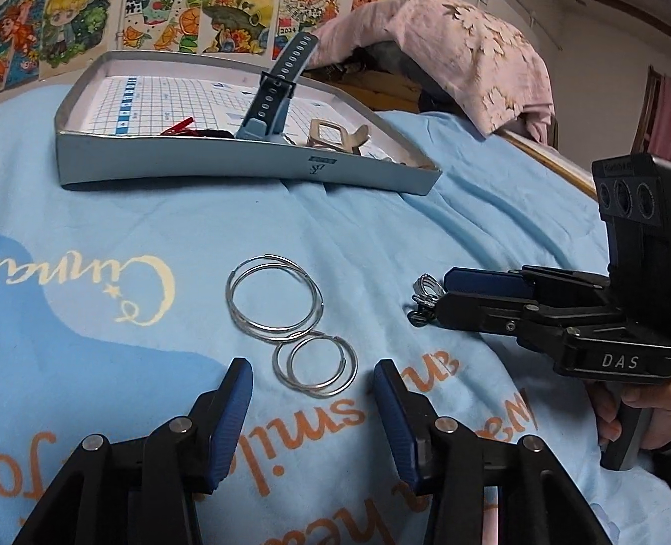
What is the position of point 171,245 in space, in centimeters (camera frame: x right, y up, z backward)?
(-8.3, 1.5, -14.0)

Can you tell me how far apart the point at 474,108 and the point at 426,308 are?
0.500m

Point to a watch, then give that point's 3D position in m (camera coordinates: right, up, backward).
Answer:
(276, 91), at (-0.036, 0.118, -0.172)

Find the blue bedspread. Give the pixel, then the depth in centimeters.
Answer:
[68, 221], 11.8 centimeters

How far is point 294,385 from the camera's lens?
0.109 metres

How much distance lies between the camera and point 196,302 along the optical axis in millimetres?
123

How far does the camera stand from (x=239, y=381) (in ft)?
0.307

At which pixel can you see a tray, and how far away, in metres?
(243, 161), 0.186 metres

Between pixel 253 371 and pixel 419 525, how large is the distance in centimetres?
8.5

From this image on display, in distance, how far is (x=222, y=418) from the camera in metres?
0.074

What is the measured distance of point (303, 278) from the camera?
0.158 metres

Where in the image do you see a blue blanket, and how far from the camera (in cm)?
[418, 241], 21.9 cm

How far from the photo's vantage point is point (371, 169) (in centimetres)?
25.1

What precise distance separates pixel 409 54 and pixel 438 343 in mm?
691

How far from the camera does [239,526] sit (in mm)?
63

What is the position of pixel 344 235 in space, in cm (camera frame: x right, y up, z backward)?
(0.6, 2.4, -19.8)

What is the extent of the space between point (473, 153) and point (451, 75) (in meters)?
0.247

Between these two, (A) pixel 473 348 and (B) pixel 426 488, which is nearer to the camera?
(B) pixel 426 488

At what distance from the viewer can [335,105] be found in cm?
42.7

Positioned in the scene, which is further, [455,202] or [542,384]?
[455,202]

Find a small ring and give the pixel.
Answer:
(423, 290)
